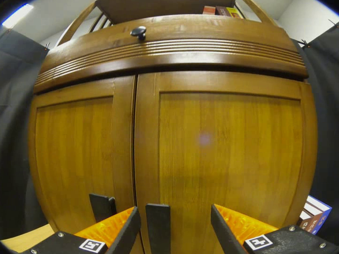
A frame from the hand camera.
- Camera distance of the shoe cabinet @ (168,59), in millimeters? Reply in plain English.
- The camera is separated from the shoe cabinet @ (168,59) by 206 millimeters.
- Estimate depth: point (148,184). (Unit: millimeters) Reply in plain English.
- Seen from the camera, point (148,184) lies at a depth of 192 millimeters.
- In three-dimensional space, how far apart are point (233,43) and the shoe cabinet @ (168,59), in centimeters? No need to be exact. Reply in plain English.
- The distance from point (233,43) to the shoe cabinet @ (168,59) is 11 centimeters.
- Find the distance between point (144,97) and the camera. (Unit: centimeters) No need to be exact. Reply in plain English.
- The range from the camera to point (144,97) is 21 centimeters.
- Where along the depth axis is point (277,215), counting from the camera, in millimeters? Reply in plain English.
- In camera coordinates, point (277,215) has a depth of 152 millimeters.
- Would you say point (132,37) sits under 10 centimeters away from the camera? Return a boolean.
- False
